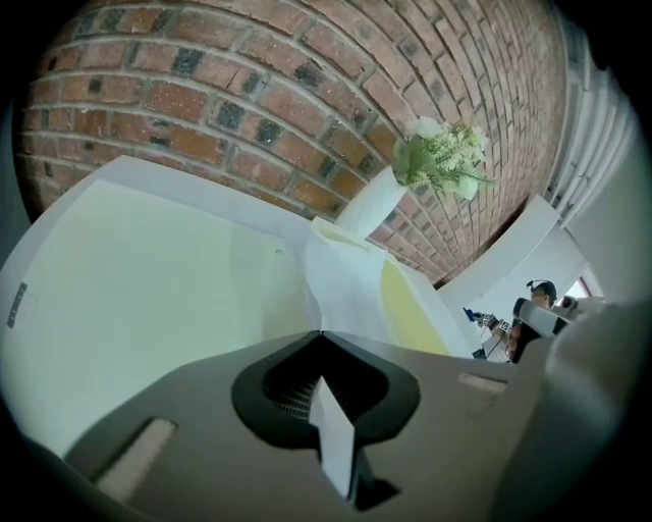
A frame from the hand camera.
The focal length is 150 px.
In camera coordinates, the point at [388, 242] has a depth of 51 cm.
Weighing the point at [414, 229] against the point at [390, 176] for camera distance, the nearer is the point at [390, 176].
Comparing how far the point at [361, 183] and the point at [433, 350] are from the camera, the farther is the point at [361, 183].
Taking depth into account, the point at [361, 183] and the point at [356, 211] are 9 cm apart.
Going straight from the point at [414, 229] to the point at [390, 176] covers 34 cm.
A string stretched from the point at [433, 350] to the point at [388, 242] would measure 38 cm.
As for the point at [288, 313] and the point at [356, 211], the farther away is the point at [356, 211].
